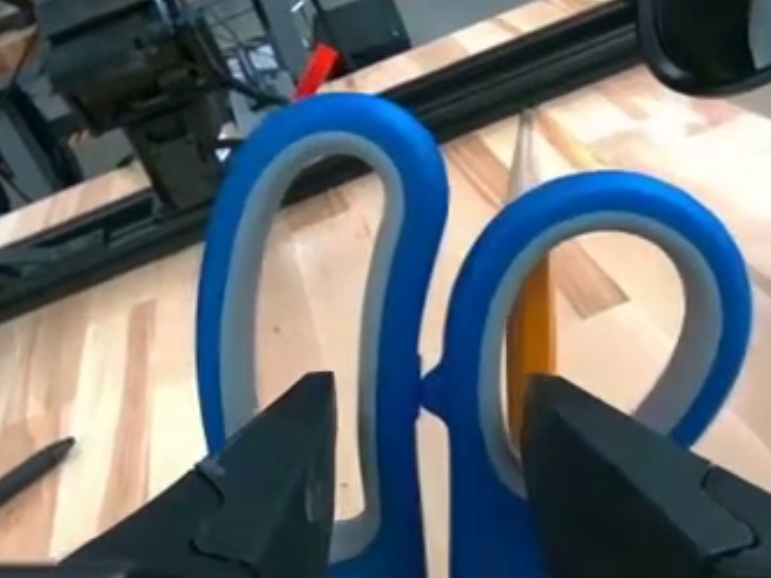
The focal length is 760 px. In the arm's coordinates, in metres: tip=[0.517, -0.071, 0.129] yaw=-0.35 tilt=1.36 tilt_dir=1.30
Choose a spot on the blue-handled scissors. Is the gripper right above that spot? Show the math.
Blue-handled scissors: pixel (335, 124)
Where the gripper would land: (442, 411)
Offset right in the picture ≈ -0.001 m
Offset up in the picture ≈ 0.015 m
Picture right, in the arm's axes = (cos(yaw), sin(yaw)) = (cos(-0.35), sin(-0.35)) = (0.939, -0.343)
Picture up, in the arm's axes = (-sin(yaw), cos(yaw)) = (0.343, 0.939)
Move = offset right × picture right + offset up × picture up = -0.001 × (0.939, -0.343) + 0.015 × (0.343, 0.939) = (0.004, 0.014) m
Target = tip + move = (0.517, -0.071) + (0.004, 0.014) = (0.521, -0.057) m
Length of the move = √(0.004² + 0.014²) = 0.015 m
Lined up (within 0.02 m)? 0.015 < 0.02, so yes
